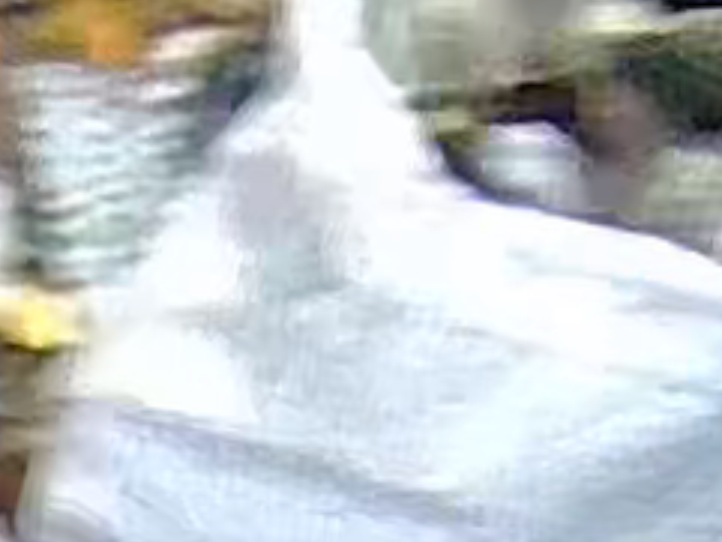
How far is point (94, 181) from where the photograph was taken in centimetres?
133.2

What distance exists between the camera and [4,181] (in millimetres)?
1340

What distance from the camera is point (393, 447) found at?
75.3 centimetres

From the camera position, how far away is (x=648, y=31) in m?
0.800

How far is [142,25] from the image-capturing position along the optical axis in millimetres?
1560

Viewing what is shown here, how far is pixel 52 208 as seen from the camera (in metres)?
1.316

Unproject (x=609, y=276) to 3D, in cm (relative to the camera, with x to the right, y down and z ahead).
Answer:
(7.7, 0.2, 68.6)

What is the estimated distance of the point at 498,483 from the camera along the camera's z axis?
747mm

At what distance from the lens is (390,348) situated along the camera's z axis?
723mm

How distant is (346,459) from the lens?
775 millimetres
